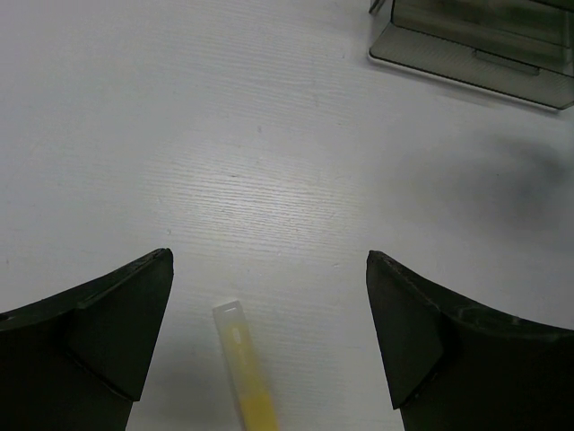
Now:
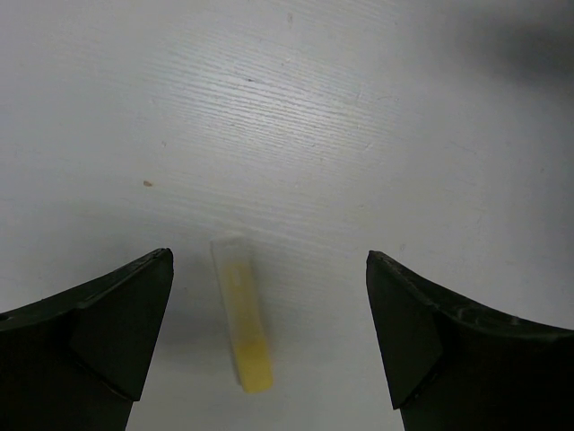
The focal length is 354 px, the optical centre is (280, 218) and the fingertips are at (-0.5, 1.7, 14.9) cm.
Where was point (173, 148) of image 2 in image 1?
[177, 234]
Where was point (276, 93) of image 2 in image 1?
[255, 183]
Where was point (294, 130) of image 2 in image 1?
[272, 210]
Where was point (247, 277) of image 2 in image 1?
[247, 335]
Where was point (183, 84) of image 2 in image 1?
[182, 184]
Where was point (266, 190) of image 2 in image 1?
[255, 260]
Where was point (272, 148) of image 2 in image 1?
[256, 225]
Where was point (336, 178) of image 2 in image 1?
[311, 243]
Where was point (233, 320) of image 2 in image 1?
[237, 376]
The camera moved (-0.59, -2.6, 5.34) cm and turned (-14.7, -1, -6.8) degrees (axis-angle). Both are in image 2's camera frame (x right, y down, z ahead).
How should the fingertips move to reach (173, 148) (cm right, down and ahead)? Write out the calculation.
In image 1: (177, 234)
Lens distortion: small
Without the rotation = (177, 234) rotated by (14.7, 1, 6.8) degrees = (185, 130)
Shift in y = 130 - 148 = -18 px
Pixels from centre = 130 - 218 = -88 px
Depth = (focal length · move down - pixels from centre · move ahead) / shift = (354 · (-2.6) - (-88) · 5.34) / (-18) = (-920.4 - (-469.92)) / (-18) = -450.48 / (-18) = 25.0 cm
Right of the camera = (x - centre x) · depth / focal length = (173 - 280) · 25.0 / 354 = -7.6 cm
Down from the camera = (y - centre y) · depth / focal length = (148 - 218) · 25.0 / 354 = -4.9 cm
Offset = (right, down, depth) - fingertips = (-7.6, -4.9, 25.0) - (-0.5, 1.7, 14.9) = (-7.1, -6.6, 10.1) cm
Is that point where the fingertips would close? no
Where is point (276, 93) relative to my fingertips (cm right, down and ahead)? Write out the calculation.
In image 1: (255, 183)
Lens distortion: small
Without the rotation = (255, 183) rotated by (14.7, 1, 6.8) degrees = (270, 84)
Shift in y = 84 - 93 = -9 px, too small to triangulate
Depth by eye ≈ 25.0 cm
Right of the camera = (x - centre x) · depth / focal length = (276 - 280) · 25.0 / 354 = -0.3 cm
Down from the camera = (y - centre y) · depth / focal length = (93 - 218) · 25.0 / 354 = -8.8 cm
Offset = (right, down, depth) - fingertips = (-0.3, -8.8, 25.0) - (-0.5, 1.7, 14.9) = (0.2, -10.5, 10.1) cm
Is that point where the fingertips would close? no
